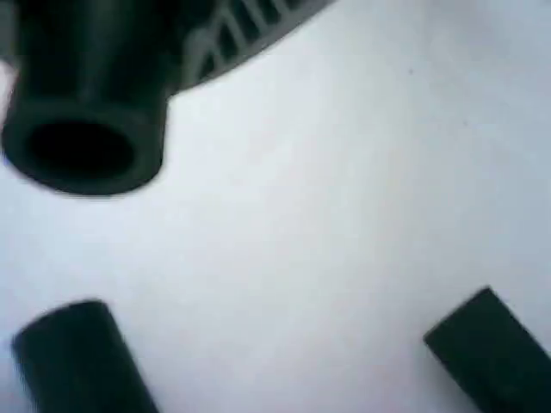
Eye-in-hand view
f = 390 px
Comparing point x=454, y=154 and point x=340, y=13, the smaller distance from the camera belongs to point x=340, y=13.
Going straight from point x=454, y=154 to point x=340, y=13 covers 0.088 m.
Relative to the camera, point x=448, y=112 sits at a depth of 0.186 m.
